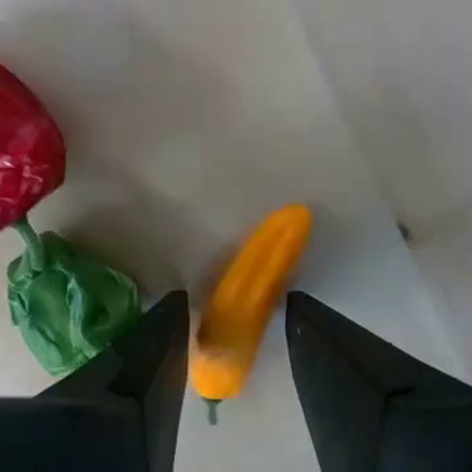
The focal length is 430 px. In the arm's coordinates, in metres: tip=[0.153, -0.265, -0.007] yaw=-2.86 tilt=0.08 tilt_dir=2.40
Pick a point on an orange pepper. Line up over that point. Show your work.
Orange pepper: pixel (248, 295)
Going straight down, the gripper lands at: (242, 313)
Error right in the image ≈ 0.001 m
Error up in the image ≈ 0.007 m
Image right, in the arm's axes = (cos(yaw), sin(yaw)) = (cos(-2.86), sin(-2.86)) = (-0.961, -0.278)
Image up, in the arm's axes = (-sin(yaw), cos(yaw)) = (0.278, -0.961)
Move = error right * image right + error up * image up = 0.001 * (-0.961, -0.278) + 0.007 * (0.278, -0.961) = (0.001, -0.007) m
New position = tip + move = (0.153, -0.265) + (0.001, -0.007) = (0.154, -0.272) m
Distance to move = sqrt(0.001^2 + (-0.007)^2) = 0.007 m
Already lined up (within 0.02 m)? 0.007 < 0.02, so yes
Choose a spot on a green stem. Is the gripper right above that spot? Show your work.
Green stem: pixel (28, 237)
Going straight down, the gripper lands at: (242, 313)
Error right in the image ≈ -0.046 m
Error up in the image ≈ 0.027 m
Image right, in the arm's axes = (cos(yaw), sin(yaw)) = (cos(-2.86), sin(-2.86)) = (-0.961, -0.278)
Image up, in the arm's axes = (-sin(yaw), cos(yaw)) = (0.278, -0.961)
Move = error right * image right + error up * image up = -0.046 * (-0.961, -0.278) + 0.027 * (0.278, -0.961) = (0.052, -0.013) m
New position = tip + move = (0.153, -0.265) + (0.052, -0.013) = (0.205, -0.278) m
Distance to move = sqrt(0.052^2 + (-0.013)^2) = 0.054 m
Lined up (within 0.02 m)? 0.054 >= 0.02, so no
